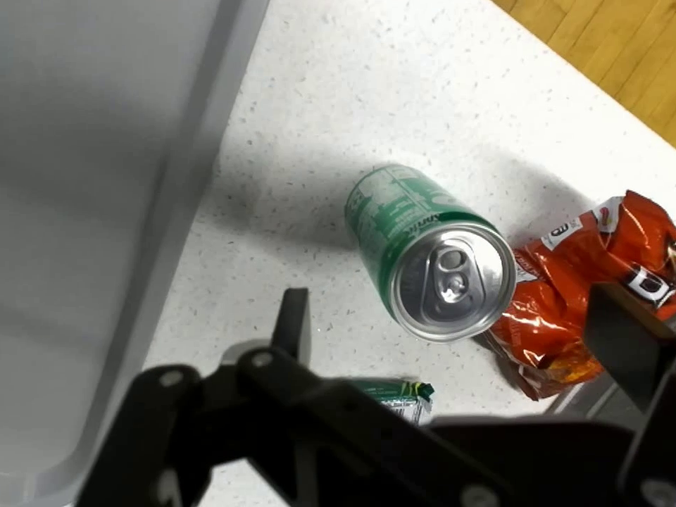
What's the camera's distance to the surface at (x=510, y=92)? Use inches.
Roughly 11.2 inches.
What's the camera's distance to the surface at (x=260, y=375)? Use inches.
Roughly 4.2 inches.
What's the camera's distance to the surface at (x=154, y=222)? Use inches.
Roughly 10.9 inches.
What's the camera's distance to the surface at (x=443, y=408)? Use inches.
Roughly 14.5 inches.
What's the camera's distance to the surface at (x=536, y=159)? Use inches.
Roughly 12.0 inches.
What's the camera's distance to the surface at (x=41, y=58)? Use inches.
Roughly 9.4 inches.
